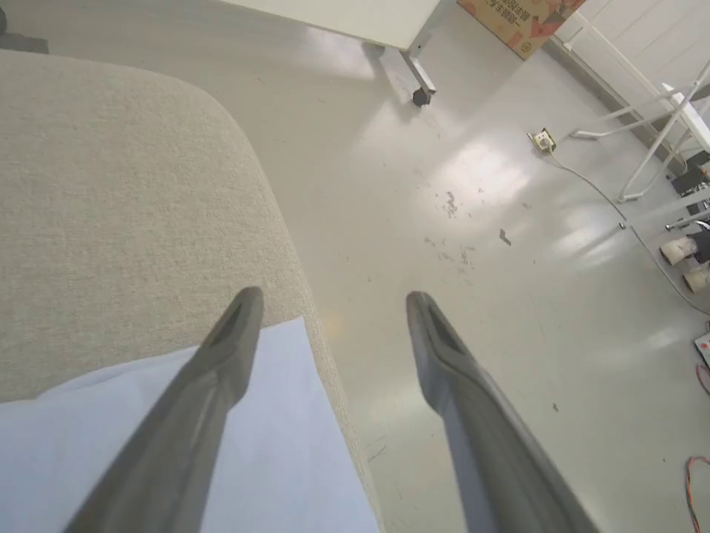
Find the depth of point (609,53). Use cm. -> roughly 219.7 cm
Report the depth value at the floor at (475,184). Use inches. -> roughly 46.4 in
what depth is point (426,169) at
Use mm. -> roughly 1089 mm
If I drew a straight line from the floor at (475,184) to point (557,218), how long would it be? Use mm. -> roughly 374 mm
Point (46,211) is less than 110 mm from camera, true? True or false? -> false
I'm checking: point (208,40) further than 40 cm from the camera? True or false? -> true
